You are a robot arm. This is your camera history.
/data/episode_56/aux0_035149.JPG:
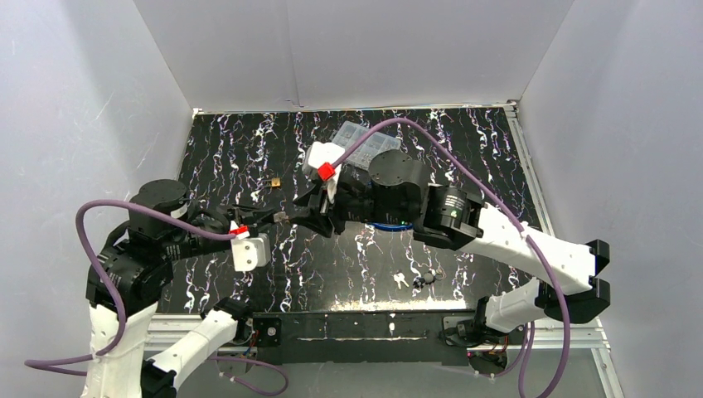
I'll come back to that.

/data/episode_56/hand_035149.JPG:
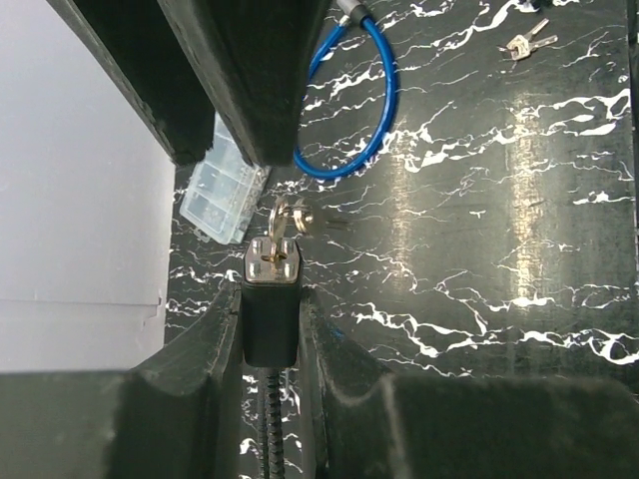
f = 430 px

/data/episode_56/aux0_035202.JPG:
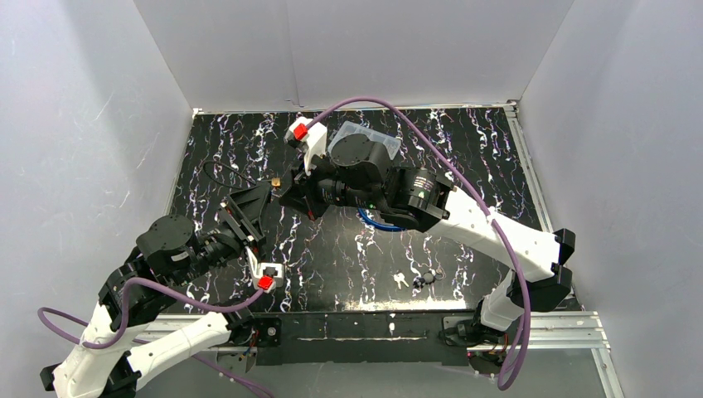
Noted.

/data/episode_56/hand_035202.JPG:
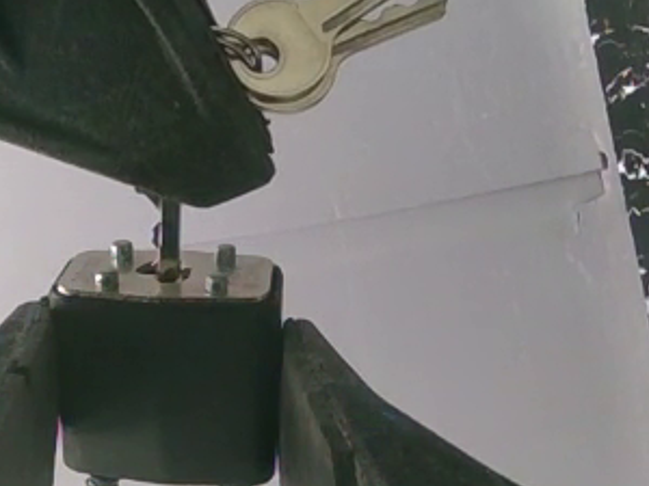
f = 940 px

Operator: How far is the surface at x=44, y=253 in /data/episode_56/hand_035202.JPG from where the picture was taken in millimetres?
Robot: 713 mm
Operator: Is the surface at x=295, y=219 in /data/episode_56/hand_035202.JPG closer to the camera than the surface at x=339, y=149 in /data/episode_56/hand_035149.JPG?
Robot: no
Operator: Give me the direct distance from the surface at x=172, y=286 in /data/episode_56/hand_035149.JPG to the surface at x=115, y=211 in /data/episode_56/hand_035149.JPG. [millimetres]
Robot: 174 mm
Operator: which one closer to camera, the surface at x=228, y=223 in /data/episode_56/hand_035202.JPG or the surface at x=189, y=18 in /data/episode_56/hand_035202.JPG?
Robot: the surface at x=189, y=18 in /data/episode_56/hand_035202.JPG
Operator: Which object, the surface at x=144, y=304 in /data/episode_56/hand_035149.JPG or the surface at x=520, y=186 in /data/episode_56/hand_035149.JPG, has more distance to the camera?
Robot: the surface at x=144, y=304 in /data/episode_56/hand_035149.JPG
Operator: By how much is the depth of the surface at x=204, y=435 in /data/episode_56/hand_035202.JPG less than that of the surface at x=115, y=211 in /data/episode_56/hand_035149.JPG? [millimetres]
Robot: 617 mm
